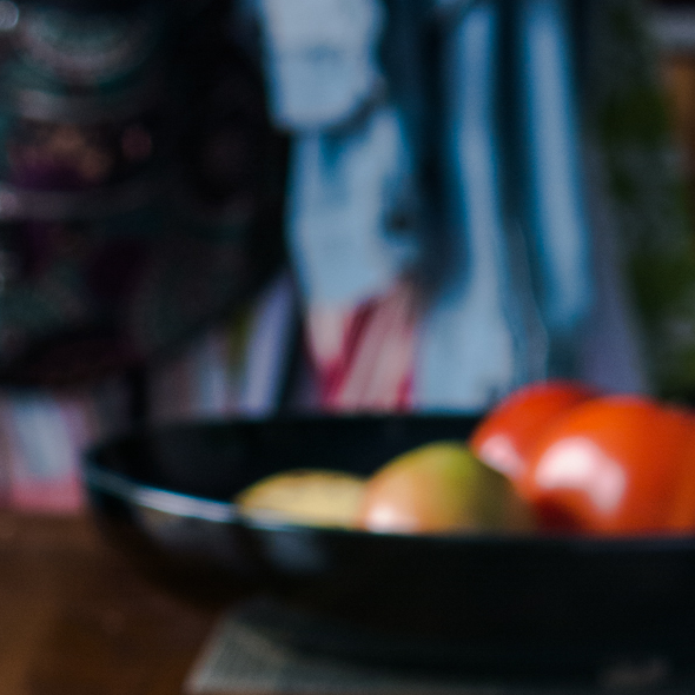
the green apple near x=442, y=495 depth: 105.1 centimetres
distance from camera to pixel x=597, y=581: 99.9 centimetres
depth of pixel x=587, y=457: 109.2 centimetres
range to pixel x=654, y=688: 106.4 centimetres
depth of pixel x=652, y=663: 106.7 centimetres
